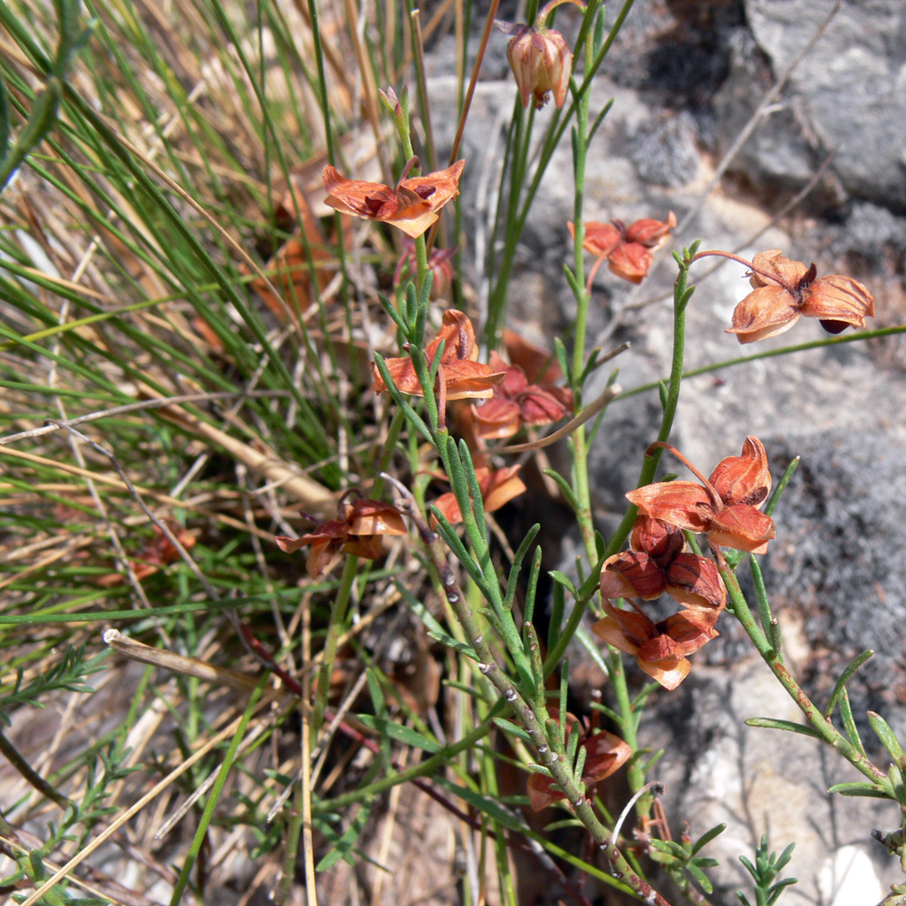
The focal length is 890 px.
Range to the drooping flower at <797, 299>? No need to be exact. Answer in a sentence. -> The range from the camera to the drooping flower at <797, 299> is 11 cm.
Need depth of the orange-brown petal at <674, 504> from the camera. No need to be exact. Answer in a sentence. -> Relative to the camera, the orange-brown petal at <674, 504> sits at a depth of 10 cm.
